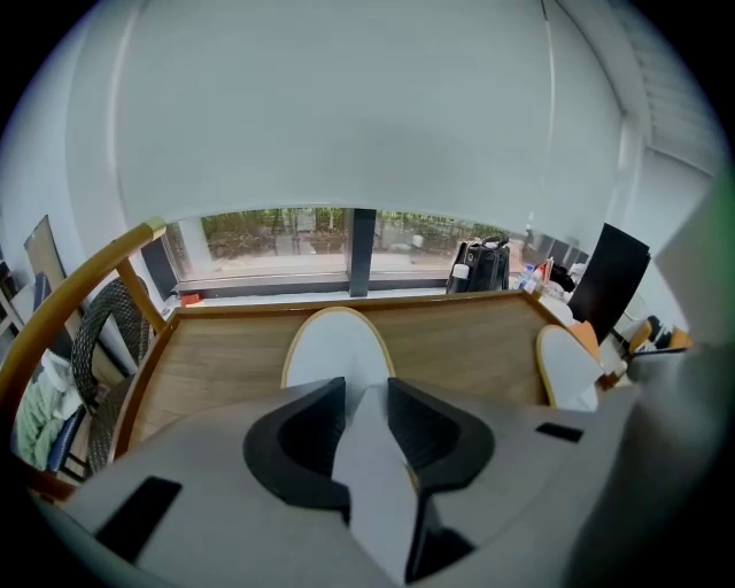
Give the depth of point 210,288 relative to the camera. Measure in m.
0.616 meters
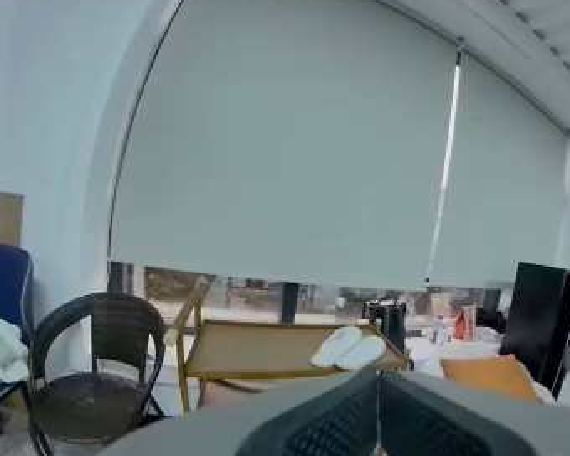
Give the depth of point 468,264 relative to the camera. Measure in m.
1.433 meters
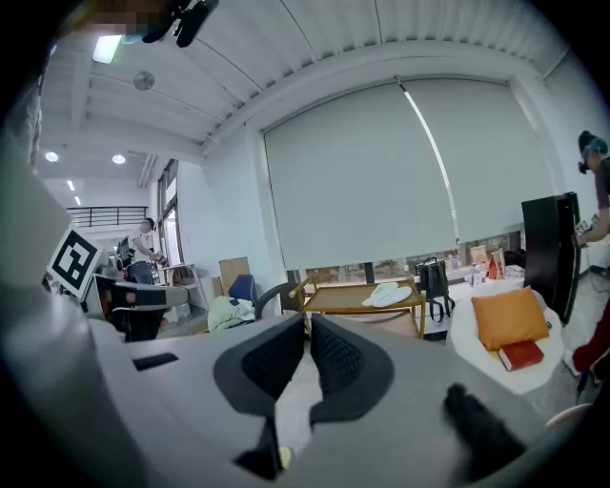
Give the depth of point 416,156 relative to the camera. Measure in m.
0.983 meters
